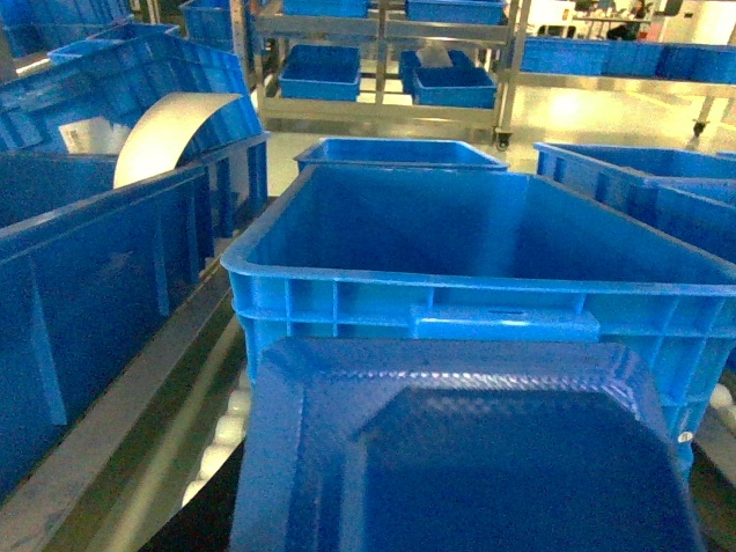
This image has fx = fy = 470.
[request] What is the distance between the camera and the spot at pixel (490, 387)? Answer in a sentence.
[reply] The spot at pixel (490, 387) sits about 8.2 centimetres away.
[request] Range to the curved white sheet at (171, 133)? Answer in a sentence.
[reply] I'd say 56.9 centimetres.
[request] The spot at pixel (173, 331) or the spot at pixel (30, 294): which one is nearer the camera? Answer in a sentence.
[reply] The closer one is the spot at pixel (30, 294).
